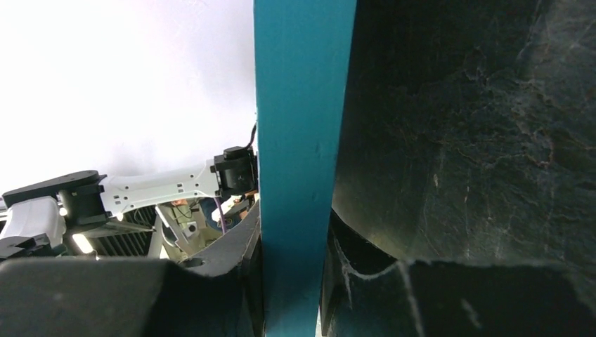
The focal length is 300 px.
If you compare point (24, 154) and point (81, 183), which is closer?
point (81, 183)

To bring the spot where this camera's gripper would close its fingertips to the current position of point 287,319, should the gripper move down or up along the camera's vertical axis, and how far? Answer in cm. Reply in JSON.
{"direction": "down", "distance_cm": 3.8}

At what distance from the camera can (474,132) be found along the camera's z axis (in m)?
0.108

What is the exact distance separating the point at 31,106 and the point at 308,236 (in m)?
0.916

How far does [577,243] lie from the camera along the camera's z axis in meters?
0.078

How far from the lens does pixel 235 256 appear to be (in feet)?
0.269

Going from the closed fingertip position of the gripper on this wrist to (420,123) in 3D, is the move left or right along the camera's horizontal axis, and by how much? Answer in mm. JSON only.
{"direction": "right", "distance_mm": 60}

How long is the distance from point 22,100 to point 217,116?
1.477 feet

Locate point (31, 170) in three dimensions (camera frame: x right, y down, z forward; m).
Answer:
(-0.712, 0.002, 0.808)

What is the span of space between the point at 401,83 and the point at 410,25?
2.7 centimetres

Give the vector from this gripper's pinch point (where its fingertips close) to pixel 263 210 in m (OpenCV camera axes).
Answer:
(-0.008, -0.005, -0.059)

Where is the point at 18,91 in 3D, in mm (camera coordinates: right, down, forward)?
(-646, -182, 701)

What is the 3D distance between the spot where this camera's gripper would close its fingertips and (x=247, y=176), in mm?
435

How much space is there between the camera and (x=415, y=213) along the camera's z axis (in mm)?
158

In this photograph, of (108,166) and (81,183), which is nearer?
(81,183)

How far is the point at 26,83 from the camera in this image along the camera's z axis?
69.6cm

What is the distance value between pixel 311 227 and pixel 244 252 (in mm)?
22

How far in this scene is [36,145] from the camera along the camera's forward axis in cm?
77.7

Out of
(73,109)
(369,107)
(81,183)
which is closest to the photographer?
(369,107)

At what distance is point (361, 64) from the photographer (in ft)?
0.650

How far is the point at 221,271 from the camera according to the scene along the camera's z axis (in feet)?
0.230

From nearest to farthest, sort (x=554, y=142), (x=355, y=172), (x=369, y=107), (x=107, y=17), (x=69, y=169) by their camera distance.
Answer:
(x=554, y=142) < (x=369, y=107) < (x=355, y=172) < (x=107, y=17) < (x=69, y=169)

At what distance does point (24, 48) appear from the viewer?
0.658 meters

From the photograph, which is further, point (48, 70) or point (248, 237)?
point (48, 70)

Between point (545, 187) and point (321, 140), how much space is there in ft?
0.212

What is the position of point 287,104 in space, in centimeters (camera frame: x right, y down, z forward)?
(-0.2, -1.6, 7.6)

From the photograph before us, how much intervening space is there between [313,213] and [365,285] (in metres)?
0.031
